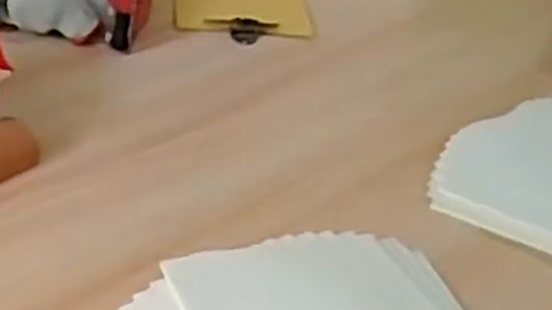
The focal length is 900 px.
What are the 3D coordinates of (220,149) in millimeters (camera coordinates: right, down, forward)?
(-57, -5, 936)

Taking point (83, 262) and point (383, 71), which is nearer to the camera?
point (83, 262)

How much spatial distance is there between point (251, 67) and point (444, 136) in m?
0.237

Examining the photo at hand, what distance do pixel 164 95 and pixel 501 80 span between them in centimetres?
41.6

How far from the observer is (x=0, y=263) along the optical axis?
74.1 centimetres

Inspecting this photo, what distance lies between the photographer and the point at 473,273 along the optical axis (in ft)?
2.754

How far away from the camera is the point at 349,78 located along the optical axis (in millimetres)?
1065

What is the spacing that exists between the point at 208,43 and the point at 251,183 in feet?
0.877

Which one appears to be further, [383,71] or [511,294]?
[383,71]

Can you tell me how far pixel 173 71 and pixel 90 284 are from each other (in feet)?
1.200

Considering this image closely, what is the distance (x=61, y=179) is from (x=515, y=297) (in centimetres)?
42.7

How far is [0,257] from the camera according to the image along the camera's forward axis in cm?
74.6

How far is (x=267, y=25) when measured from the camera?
1.156 meters

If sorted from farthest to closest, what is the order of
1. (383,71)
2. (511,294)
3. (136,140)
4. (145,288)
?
(383,71) → (136,140) → (511,294) → (145,288)

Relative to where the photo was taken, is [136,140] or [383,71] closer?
[136,140]

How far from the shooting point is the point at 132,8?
1.062 meters

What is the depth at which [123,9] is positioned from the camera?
1.054m

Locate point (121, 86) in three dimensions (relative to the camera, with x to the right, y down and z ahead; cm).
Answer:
(-17.2, -7.7, 100.0)

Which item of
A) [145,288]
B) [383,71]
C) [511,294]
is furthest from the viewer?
[383,71]

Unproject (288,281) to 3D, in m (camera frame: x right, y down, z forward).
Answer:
(0.010, 0.104, 0.750)

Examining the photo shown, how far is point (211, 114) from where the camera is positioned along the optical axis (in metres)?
0.980

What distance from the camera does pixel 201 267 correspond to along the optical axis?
75.0 centimetres

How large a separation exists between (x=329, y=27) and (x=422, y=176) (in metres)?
0.305
